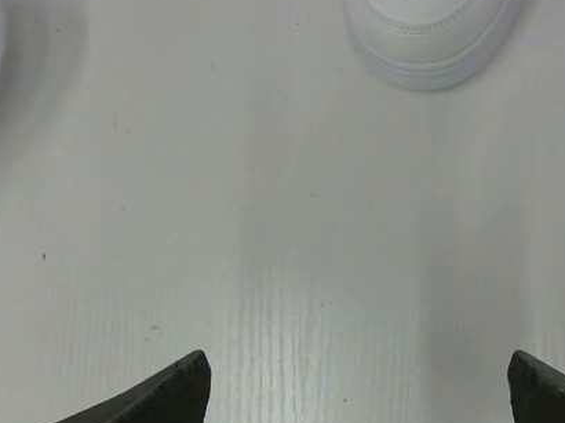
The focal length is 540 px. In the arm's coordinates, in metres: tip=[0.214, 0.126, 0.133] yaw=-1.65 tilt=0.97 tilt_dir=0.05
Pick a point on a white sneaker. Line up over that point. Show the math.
White sneaker: pixel (427, 18)
Going straight down, the gripper lands at: (405, 352)
Error right in the picture ≈ 0.018 m
Error up in the picture ≈ 0.144 m
Picture right, in the arm's axes = (cos(yaw), sin(yaw)) = (cos(-1.65), sin(-1.65)) = (-0.079, -0.997)
Picture up, in the arm's axes = (-sin(yaw), cos(yaw)) = (0.997, -0.079)
Move = error right × picture right + error up × picture up = 0.018 × (-0.079, -0.997) + 0.144 × (0.997, -0.079) = (0.142, -0.029) m
New position = tip + move = (0.214, 0.126) + (0.142, -0.029) = (0.356, 0.097) m
Length of the move = √(0.142² + (-0.029)²) = 0.145 m
Lined up before moving (within 0.02 m)? 0.145 ≥ 0.02, so no
